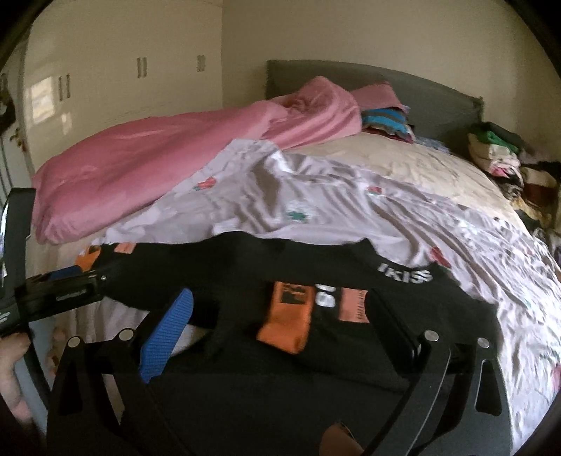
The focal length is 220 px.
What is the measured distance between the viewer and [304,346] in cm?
19.4

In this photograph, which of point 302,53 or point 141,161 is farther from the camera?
point 302,53

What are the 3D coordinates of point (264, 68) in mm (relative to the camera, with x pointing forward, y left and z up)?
(1907, 156, 1797)

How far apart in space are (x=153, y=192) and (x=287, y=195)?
0.328 meters

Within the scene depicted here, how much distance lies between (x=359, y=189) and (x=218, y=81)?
2.625 m

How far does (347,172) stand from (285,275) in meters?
0.454

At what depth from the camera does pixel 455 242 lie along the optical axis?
353 mm

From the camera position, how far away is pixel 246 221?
1.271ft

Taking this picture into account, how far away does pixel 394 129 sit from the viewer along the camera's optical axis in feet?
4.154

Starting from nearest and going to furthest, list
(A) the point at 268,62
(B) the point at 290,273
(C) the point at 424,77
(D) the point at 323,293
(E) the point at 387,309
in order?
(E) the point at 387,309 < (D) the point at 323,293 < (B) the point at 290,273 < (C) the point at 424,77 < (A) the point at 268,62

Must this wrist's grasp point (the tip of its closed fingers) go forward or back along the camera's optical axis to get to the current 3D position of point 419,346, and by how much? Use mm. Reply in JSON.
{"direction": "back", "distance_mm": 71}

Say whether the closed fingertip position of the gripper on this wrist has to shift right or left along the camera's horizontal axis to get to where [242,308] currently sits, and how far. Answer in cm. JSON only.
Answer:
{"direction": "left", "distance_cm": 4.1}

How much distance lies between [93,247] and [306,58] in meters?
2.341

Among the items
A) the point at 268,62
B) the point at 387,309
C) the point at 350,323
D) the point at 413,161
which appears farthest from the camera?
the point at 268,62

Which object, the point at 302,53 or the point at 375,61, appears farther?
the point at 302,53

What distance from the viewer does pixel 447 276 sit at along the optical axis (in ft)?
0.845

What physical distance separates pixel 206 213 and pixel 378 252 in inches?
13.21

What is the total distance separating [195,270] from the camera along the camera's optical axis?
0.924 ft

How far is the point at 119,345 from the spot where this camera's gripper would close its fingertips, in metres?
0.096

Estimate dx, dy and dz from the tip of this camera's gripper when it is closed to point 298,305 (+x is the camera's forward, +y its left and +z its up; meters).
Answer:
(0.107, -0.022, -0.050)

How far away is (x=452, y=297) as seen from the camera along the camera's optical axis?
229 millimetres

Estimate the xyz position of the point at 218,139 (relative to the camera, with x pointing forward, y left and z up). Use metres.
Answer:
(0.591, 0.180, 0.272)

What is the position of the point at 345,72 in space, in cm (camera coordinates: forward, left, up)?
(149.1, -60.8, 142.8)

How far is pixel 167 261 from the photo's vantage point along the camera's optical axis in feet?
0.983

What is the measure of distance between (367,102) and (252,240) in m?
1.544

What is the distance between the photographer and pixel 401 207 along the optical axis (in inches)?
18.26
